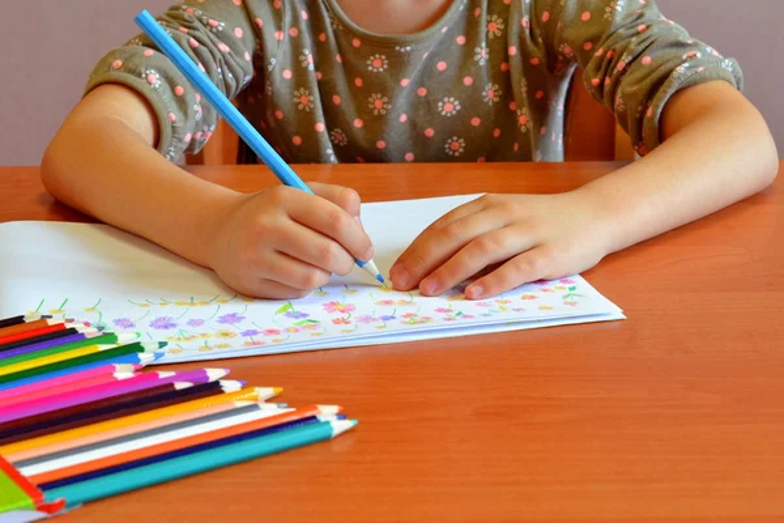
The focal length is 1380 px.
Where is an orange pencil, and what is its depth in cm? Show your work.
Pixel: (184, 442)
Edges: (30, 479), (339, 408)
Span in pixels = √((339 − 30)² + (479 − 408)²) = 317 px
Actual span ≈ 12.7 cm
Depth = focal length × actual span / span in pixels = 1380 × 12.7 / 317 = 55.3 cm
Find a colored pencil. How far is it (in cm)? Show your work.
Pixel: (197, 462)
Edges: (46, 498), (354, 422)
Span in pixels = √((354 − 46)² + (498 − 422)²) = 317 px
Actual span ≈ 12.6 cm
Depth = focal length × actual span / span in pixels = 1380 × 12.6 / 317 = 54.9 cm
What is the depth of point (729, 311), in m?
0.70
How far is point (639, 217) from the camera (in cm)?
80.9
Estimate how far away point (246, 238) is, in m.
0.73
